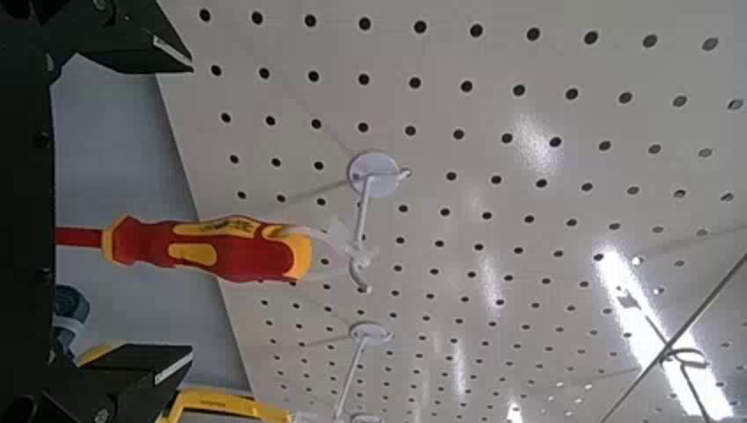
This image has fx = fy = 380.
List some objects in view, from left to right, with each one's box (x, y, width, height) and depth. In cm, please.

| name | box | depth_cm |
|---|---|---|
| white pegboard | [159, 0, 588, 423] | 23.2 |
| white pegboard hook | [331, 323, 62, 100] | 35.2 |
| white pegboard hook | [347, 152, 65, 141] | 24.9 |

